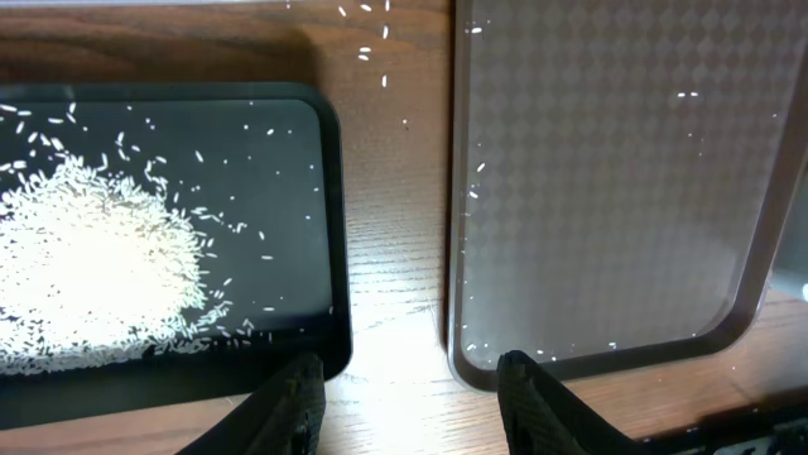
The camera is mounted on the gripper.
Relative to my fingers, the black tray at (169, 378) is on my left.
Projected onto the approach axis, the distance from the fingertips to the black tray at (169, 378) comes to 0.126 m.
Looking through the wrist camera, the vertical separation between the gripper's forward line and the black tray at (169, 378) is 0.134 m down.
